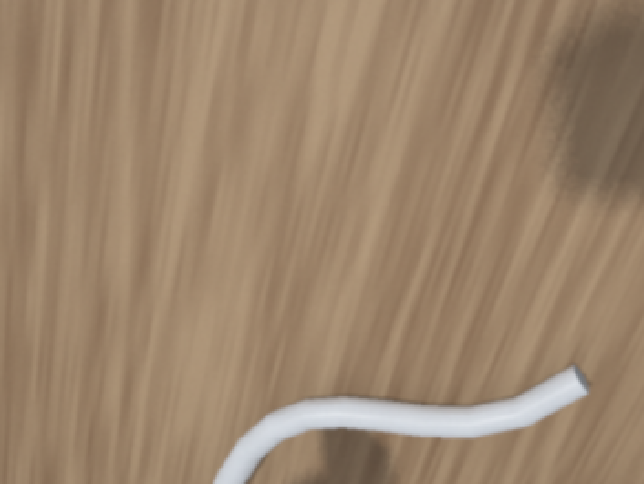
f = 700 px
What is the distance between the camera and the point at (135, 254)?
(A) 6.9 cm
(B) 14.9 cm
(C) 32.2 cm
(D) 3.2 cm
B
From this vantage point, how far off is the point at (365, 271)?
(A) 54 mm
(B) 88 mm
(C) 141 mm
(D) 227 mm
C
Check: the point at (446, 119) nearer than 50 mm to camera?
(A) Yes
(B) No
B
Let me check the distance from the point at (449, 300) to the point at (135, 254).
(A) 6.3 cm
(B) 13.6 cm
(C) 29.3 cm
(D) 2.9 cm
A
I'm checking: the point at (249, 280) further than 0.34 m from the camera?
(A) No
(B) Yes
A
